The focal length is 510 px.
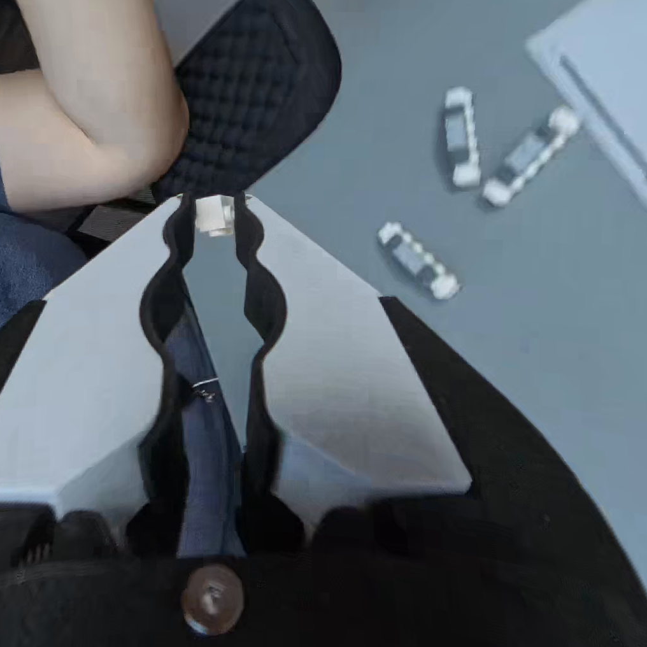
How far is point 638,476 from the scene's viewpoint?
0.797ft

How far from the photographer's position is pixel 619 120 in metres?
0.239

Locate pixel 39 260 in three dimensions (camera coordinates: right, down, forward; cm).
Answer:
(-21.7, -4.7, 35.5)

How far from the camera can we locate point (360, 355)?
0.088 metres

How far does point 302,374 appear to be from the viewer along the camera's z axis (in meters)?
0.083

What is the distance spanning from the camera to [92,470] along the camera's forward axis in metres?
0.065

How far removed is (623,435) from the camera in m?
0.245

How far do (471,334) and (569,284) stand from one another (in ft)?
0.157

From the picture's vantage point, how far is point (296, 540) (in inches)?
12.29

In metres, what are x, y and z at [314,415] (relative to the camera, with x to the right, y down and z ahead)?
(-0.002, 0.012, 0.077)

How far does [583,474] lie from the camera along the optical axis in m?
0.253

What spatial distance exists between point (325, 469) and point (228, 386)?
11.86 inches

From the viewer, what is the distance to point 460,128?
0.835 feet

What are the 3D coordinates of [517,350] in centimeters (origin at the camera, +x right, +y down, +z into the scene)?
(8.5, 0.9, 26.4)
